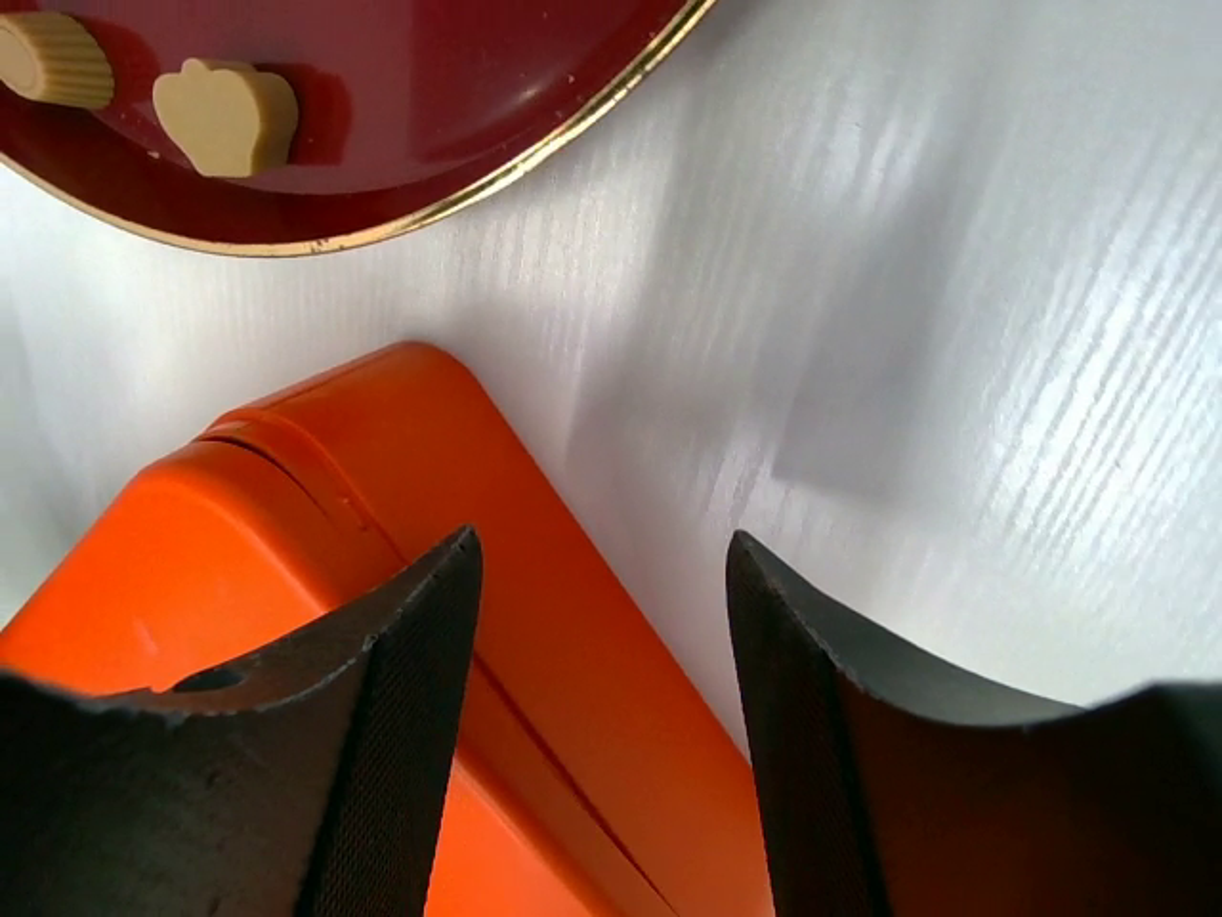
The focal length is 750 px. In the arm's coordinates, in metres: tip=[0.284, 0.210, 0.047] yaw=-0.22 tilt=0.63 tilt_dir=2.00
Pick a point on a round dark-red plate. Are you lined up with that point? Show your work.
Round dark-red plate: pixel (430, 100)
Where the gripper would land if lowered straight down: (657, 486)
Gap right in the picture ≈ -0.050 m
Gap up in the picture ≈ 0.083 m
Picture right, in the arm's axes = (cos(yaw), sin(yaw)) = (cos(-0.22), sin(-0.22)) = (0.976, -0.218)
Picture up, in the arm's axes = (-sin(yaw), cos(yaw)) = (0.218, 0.976)
Move = gap right × picture right + gap up × picture up = -0.050 × (0.976, -0.218) + 0.083 × (0.218, 0.976) = (-0.031, 0.092) m
New position = tip + move = (0.284, 0.210) + (-0.031, 0.092) = (0.253, 0.302) m
Distance to move = √((-0.031)² + 0.092²) = 0.097 m
Lined up (within 0.02 m)? 0.097 ≥ 0.02, so no
